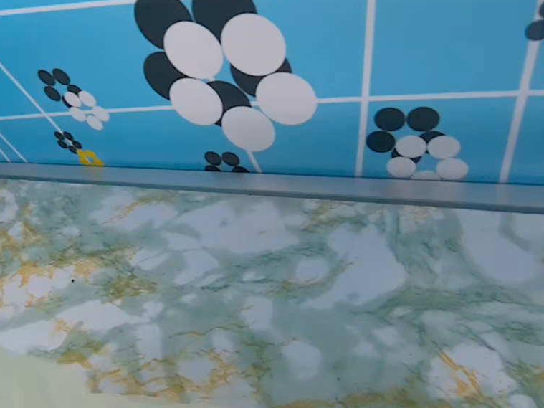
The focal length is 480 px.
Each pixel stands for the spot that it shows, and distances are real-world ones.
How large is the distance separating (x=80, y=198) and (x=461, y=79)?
40.1 cm

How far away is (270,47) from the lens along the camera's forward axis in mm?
414

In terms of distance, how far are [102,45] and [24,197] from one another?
0.790 ft

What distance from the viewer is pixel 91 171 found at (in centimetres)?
59.0

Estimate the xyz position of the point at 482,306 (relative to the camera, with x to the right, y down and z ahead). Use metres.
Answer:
(0.149, 0.073, 0.378)

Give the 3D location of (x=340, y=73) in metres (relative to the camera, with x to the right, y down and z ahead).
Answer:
(0.051, -0.096, 0.418)

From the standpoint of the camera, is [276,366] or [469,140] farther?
[469,140]

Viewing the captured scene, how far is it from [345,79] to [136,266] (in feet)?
0.825

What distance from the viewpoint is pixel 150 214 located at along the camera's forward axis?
0.508m

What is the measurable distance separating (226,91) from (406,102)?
15.5 centimetres

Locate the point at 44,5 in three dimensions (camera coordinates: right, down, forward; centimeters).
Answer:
(-20.9, -17.0, 43.2)

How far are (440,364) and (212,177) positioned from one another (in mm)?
289

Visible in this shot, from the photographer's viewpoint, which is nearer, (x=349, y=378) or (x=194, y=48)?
(x=349, y=378)

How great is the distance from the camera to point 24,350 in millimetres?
446

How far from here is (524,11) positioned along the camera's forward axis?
0.350m

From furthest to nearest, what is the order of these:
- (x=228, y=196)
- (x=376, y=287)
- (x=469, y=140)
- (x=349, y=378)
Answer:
(x=228, y=196) > (x=469, y=140) > (x=376, y=287) > (x=349, y=378)

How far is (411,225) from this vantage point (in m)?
0.430

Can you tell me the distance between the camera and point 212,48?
428 millimetres

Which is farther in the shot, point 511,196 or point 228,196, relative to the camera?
point 228,196

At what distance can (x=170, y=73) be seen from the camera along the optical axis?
1.508 ft

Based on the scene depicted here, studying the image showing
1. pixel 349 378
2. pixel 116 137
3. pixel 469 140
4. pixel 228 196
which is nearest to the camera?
pixel 349 378

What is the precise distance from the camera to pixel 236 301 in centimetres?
42.4

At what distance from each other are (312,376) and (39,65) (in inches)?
15.90
